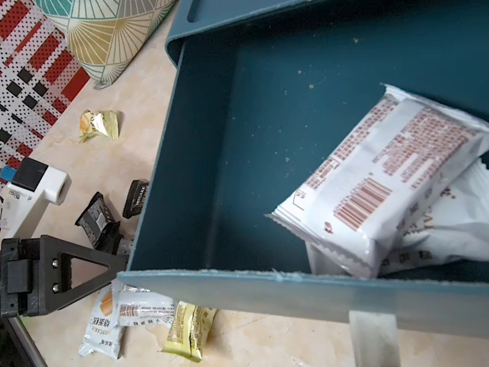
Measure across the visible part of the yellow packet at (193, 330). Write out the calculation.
Actual size ≈ 3.8 cm
Edges: (171, 324), (207, 335)
Apparent size = sqrt((207 - 171)^2 + (335 - 324)^2) = 38 px
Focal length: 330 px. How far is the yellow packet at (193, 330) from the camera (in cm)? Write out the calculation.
Distance = focal length * actual size / apparent size = 330 * 3.8 / 38 = 33.0 cm
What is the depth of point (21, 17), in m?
0.594
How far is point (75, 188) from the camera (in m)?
0.526
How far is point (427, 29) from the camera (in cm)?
18.2
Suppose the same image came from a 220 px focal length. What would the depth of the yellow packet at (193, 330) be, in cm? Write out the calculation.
Distance = focal length * actual size / apparent size = 220 * 3.8 / 38 = 22.0 cm
